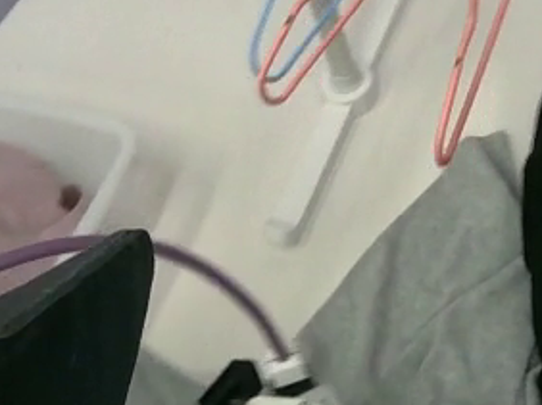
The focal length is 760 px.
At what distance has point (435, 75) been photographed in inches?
30.06

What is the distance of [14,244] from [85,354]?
593 millimetres

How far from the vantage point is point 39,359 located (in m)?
0.105

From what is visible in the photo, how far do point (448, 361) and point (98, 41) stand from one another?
58.4cm

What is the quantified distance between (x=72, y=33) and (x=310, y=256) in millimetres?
464

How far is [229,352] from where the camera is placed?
0.681 metres

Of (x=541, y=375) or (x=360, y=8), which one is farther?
(x=360, y=8)

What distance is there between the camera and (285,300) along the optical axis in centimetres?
68.8

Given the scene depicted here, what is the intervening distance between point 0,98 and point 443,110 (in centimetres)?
43.7

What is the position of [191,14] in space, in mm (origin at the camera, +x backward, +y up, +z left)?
(-917, 228, 95)

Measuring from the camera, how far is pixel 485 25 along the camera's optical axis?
0.777 m

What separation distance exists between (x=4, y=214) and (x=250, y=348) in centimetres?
24.2

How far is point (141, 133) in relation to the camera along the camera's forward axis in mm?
842

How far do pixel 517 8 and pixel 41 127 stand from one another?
0.507 m

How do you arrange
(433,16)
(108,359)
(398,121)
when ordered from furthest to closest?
(433,16) > (398,121) > (108,359)

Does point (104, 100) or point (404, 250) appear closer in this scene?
point (404, 250)

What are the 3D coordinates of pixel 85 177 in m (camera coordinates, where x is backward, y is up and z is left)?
(-0.799, 0.027, 0.187)

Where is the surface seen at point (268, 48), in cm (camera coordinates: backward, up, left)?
(-85.3, 17.5, 0.3)

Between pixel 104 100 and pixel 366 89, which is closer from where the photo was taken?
pixel 366 89

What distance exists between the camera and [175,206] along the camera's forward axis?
0.779 metres

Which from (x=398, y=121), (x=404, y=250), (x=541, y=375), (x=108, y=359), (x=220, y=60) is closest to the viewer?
(x=108, y=359)

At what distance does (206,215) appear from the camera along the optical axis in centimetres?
76.1

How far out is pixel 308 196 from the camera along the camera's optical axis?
71.2 centimetres
